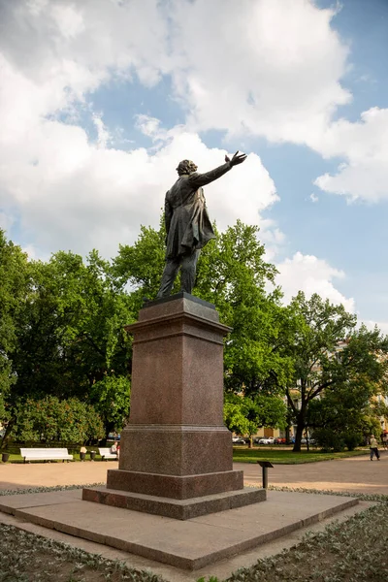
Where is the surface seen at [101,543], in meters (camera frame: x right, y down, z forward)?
(-1.07, 2.91, 5.17)

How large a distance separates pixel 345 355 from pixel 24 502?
108 feet

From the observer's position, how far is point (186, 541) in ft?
15.9

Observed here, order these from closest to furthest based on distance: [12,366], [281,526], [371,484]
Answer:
[281,526], [371,484], [12,366]

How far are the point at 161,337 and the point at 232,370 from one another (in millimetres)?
19800

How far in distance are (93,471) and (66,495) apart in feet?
30.8

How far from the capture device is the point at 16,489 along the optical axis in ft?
35.9

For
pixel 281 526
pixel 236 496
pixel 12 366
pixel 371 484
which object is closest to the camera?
pixel 281 526

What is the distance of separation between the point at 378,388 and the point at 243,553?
121 ft

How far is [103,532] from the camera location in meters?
5.28

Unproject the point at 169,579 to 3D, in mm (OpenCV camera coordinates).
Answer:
(-222, 2586, 4027)

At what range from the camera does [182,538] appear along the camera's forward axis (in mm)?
4980

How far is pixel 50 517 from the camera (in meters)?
6.07

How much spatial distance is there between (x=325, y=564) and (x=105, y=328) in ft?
73.6

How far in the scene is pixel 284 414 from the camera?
93.9ft

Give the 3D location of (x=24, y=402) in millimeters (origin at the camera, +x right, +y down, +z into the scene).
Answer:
(-11047, 7249, 29328)

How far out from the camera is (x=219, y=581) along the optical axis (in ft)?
13.1

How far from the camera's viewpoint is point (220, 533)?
5219mm

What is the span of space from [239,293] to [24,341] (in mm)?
16239

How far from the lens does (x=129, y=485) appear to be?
7.07 meters

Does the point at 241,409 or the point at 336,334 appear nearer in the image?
the point at 241,409

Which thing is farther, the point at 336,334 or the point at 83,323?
the point at 336,334

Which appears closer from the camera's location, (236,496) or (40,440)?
(236,496)
